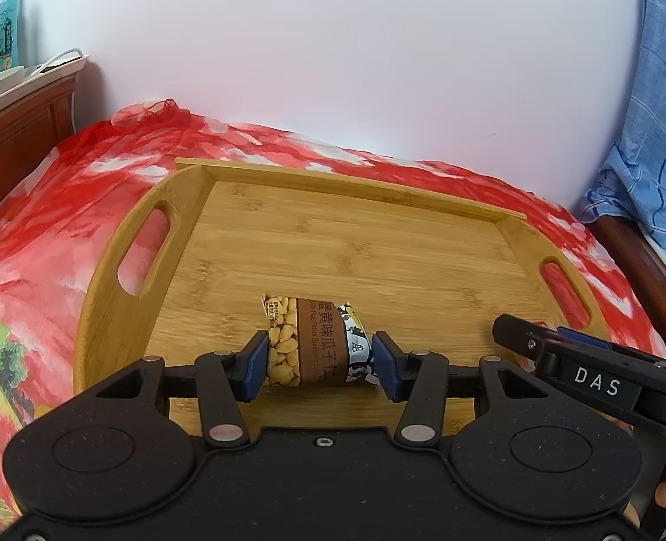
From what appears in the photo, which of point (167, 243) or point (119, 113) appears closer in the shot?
point (167, 243)

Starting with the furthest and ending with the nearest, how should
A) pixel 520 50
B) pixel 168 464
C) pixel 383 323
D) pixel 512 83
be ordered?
1. pixel 512 83
2. pixel 520 50
3. pixel 383 323
4. pixel 168 464

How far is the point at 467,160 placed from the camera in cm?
50.1

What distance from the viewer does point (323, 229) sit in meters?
0.261

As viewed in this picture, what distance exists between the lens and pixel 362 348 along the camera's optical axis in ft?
0.489

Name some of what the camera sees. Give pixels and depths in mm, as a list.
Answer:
- sunflower seed packet [311, 342]: 146 mm

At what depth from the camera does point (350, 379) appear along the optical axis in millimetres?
147

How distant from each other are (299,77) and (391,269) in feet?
1.122

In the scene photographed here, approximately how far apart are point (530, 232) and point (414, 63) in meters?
0.292

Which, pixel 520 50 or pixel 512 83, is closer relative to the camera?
pixel 520 50

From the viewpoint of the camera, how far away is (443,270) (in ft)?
0.832

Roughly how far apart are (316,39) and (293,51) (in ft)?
0.123

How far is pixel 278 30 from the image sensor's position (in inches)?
14.35

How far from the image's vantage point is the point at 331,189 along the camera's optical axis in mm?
299

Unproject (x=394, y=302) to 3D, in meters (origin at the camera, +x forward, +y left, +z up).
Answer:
(0.218, -0.042, -0.022)

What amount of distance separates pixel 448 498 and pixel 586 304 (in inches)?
10.46

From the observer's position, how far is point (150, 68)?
1.256ft

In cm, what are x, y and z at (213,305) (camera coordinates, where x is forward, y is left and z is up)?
(18.7, 7.2, -2.1)
